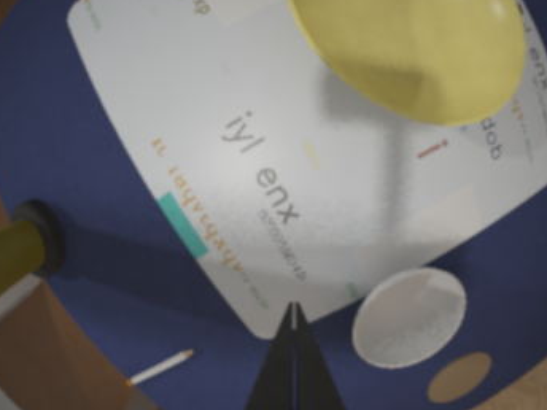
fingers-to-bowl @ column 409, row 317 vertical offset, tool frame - down by 5.7 cm
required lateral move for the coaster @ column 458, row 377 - right
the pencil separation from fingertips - 20.8 cm
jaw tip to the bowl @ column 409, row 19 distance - 23.8 cm
